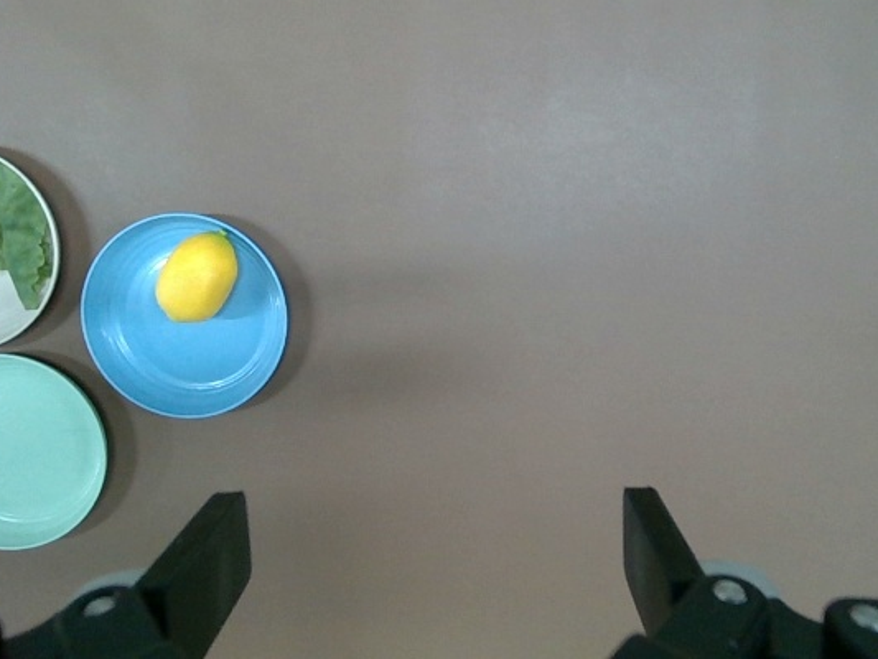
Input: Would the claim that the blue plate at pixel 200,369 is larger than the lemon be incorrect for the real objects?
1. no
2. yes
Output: 1. no
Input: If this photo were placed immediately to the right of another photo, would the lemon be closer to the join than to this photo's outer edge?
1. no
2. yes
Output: 2. yes
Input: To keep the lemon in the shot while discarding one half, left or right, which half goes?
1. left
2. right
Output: 2. right
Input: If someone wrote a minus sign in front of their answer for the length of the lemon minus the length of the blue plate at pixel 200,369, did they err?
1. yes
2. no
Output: 2. no
